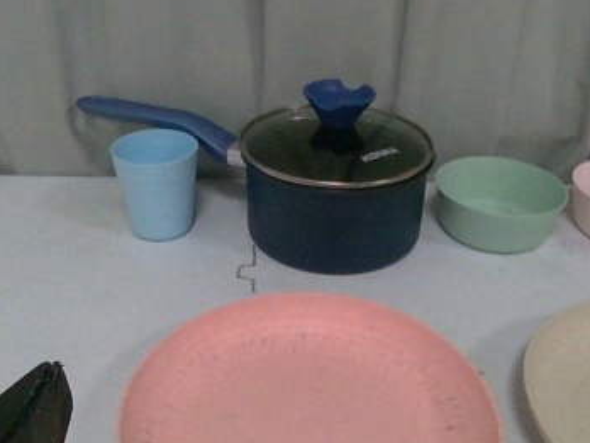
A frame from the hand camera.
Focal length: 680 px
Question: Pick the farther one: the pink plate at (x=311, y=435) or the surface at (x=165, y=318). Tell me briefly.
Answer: The more distant is the surface at (x=165, y=318).

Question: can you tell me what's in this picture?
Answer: a dark blue pot with a glass lid sits on a white table between a light blue cup and a green bowl, with a pink plate in front, a beige plate partly in view and a grey curtain behind.

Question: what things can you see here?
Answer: a blue cup, a lidded pot, a green bowl, a pink plate, a beige plate and part of a pink item

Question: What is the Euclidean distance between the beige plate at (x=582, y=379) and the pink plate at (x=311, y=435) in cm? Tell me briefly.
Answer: About 18.8 centimetres apart.

